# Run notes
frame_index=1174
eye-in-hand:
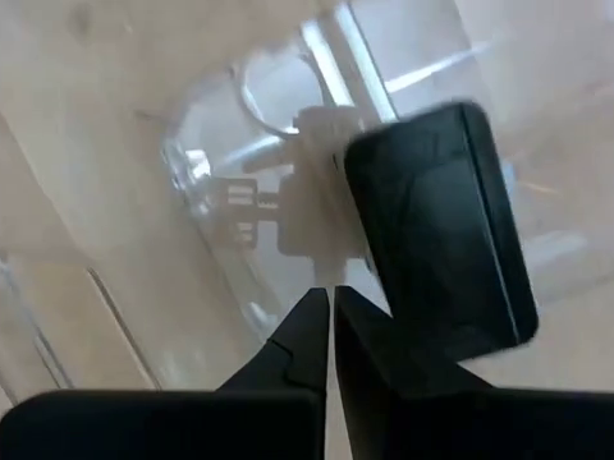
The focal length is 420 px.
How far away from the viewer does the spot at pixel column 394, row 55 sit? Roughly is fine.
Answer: 6 inches from the camera.
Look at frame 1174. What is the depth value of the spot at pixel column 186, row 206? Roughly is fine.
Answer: I'd say 7 inches.
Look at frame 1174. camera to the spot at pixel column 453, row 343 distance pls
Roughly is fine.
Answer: 5 inches or so.
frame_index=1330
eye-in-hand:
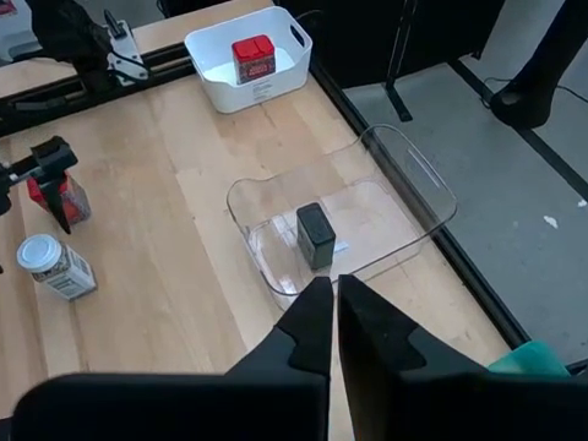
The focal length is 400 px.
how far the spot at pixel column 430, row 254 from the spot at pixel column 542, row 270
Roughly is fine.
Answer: Somewhere around 45 inches.
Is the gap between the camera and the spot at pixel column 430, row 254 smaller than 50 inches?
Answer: Yes.
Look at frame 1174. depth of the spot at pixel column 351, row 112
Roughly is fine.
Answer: It's 7 inches away.
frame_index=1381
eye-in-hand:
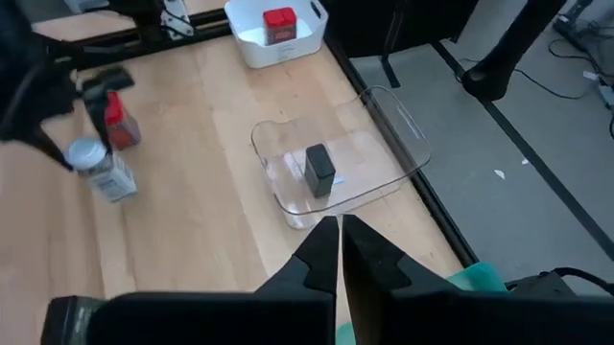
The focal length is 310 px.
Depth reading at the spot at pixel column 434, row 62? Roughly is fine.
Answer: Looks like 75 inches.
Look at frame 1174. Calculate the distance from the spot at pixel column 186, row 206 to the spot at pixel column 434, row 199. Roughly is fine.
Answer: 4 inches
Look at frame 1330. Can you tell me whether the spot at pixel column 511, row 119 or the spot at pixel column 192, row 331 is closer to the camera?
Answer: The spot at pixel column 192, row 331, by the look of it.
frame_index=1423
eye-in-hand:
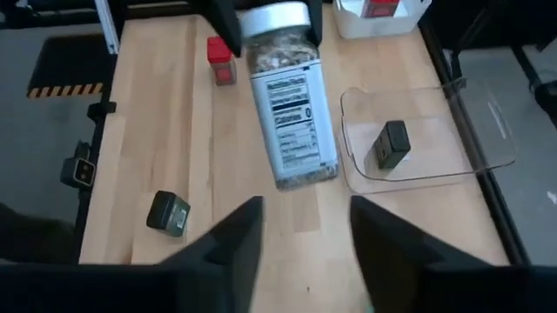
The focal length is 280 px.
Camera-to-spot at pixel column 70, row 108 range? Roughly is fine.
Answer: It's roughly 61 inches from the lens.
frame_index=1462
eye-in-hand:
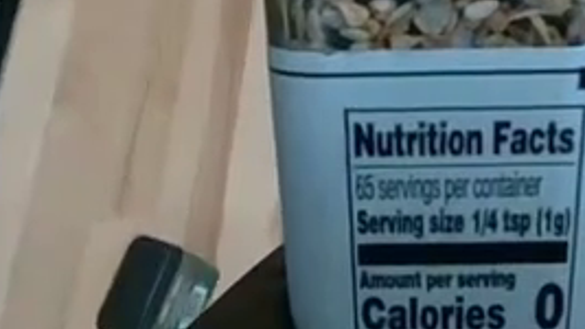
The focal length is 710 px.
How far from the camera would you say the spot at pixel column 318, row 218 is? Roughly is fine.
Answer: I'd estimate 3 inches.
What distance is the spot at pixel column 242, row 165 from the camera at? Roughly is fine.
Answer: 20 inches from the camera.
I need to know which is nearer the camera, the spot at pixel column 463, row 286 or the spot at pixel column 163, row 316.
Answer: the spot at pixel column 463, row 286
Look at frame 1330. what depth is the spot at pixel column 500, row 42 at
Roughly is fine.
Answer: Roughly 82 inches.
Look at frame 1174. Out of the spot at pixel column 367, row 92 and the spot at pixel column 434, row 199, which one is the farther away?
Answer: The spot at pixel column 367, row 92, by depth.
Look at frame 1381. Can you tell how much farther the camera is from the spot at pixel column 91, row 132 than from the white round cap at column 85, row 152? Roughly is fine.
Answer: Roughly 8 inches farther from the camera.
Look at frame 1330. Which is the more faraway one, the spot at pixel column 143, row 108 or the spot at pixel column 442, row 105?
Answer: That would be the spot at pixel column 442, row 105.
